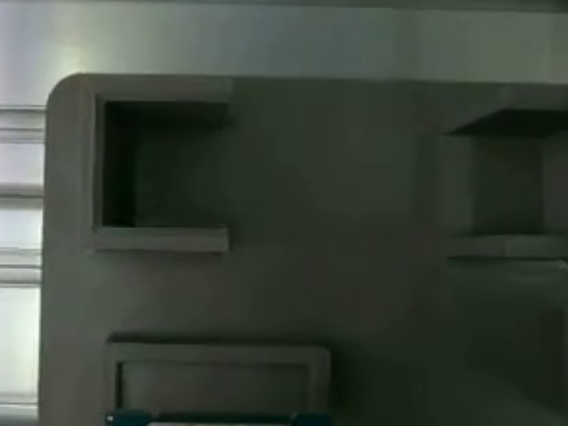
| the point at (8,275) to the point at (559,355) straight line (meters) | 0.150 |
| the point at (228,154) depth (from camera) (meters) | 0.207 |
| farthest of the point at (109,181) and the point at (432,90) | point at (432,90) |
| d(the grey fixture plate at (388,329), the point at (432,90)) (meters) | 0.066 |
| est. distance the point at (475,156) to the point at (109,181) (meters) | 0.100 |
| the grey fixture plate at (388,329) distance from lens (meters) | 0.211 |
